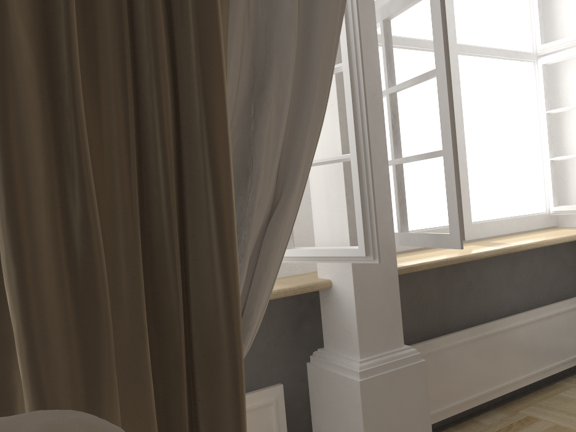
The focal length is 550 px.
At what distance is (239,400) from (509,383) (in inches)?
78.4

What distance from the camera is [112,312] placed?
3.21 feet

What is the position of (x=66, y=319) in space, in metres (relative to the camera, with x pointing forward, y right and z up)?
(0.87, -0.35, -0.17)

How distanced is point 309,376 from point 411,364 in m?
0.37

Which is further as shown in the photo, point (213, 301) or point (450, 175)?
point (450, 175)

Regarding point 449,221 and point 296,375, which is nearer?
point 449,221

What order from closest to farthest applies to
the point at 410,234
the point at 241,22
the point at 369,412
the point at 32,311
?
the point at 32,311 → the point at 241,22 → the point at 369,412 → the point at 410,234

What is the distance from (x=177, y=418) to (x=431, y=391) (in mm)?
1556

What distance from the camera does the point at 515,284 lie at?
111 inches

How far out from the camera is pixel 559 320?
9.30ft

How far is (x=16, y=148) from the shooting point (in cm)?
82

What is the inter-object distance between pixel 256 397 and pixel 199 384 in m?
0.88

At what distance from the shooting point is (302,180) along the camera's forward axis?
128cm

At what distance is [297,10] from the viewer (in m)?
1.25

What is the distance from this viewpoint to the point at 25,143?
836 mm

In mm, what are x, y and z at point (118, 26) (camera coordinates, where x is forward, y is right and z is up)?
(1014, -316, 352)

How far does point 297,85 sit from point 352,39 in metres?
0.38

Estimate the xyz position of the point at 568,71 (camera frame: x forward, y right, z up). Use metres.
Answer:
(3.10, 1.60, 0.82)

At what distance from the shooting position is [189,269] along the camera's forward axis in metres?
1.07

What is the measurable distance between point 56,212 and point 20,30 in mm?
290

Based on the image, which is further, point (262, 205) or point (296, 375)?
point (296, 375)

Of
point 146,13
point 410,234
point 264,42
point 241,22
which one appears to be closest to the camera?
point 146,13

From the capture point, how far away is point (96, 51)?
98cm
